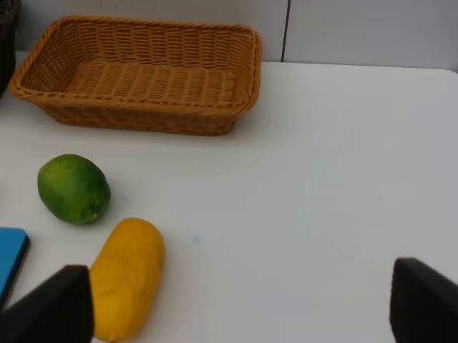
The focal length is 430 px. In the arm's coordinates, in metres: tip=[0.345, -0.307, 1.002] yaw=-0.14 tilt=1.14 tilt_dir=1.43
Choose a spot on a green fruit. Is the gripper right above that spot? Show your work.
Green fruit: at (74, 189)
Where the gripper would land: below the image
Offset right in the image ~ -0.143 m
Offset up in the image ~ 0.218 m
Image right, in the arm's axes = (cos(yaw), sin(yaw)) = (cos(-0.14), sin(-0.14)) = (0.990, -0.140)
Image up, in the arm's axes = (-sin(yaw), cos(yaw)) = (0.140, 0.990)
Move = offset right * image right + offset up * image up = -0.143 * (0.990, -0.140) + 0.218 * (0.140, 0.990) = (-0.111, 0.236) m
New position = tip + move = (0.345, -0.307) + (-0.111, 0.236) = (0.234, -0.071) m
Distance to move = sqrt((-0.111)**2 + 0.236**2) = 0.261 m
Lined up (within 0.02 m)? 0.261 >= 0.02, so no
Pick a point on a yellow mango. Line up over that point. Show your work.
Yellow mango: at (126, 271)
Where the gripper would land: below the image
Offset right in the image ~ -0.081 m
Offset up in the image ~ 0.128 m
Image right, in the arm's axes = (cos(yaw), sin(yaw)) = (cos(-0.14), sin(-0.14)) = (0.990, -0.140)
Image up, in the arm's axes = (-sin(yaw), cos(yaw)) = (0.140, 0.990)
Move = offset right * image right + offset up * image up = -0.081 * (0.990, -0.140) + 0.128 * (0.140, 0.990) = (-0.062, 0.138) m
New position = tip + move = (0.345, -0.307) + (-0.062, 0.138) = (0.283, -0.169) m
Distance to move = sqrt((-0.062)**2 + 0.138**2) = 0.151 m
Lined up already (within 0.02 m)? 0.151 >= 0.02, so no
